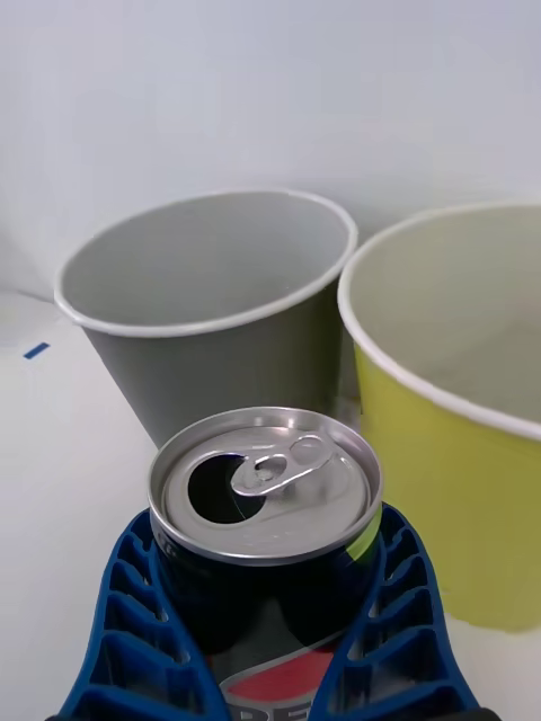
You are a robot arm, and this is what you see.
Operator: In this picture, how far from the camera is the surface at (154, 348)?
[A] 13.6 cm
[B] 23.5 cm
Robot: [B]
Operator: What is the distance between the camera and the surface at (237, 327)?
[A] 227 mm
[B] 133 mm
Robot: [A]
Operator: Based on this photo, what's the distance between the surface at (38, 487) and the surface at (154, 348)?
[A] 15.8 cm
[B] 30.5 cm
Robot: [B]
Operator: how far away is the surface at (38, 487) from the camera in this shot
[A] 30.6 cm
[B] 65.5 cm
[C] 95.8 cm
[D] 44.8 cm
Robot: [D]
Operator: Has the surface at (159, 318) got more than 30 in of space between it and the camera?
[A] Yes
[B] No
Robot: [B]
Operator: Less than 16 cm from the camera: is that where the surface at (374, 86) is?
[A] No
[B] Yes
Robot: [A]
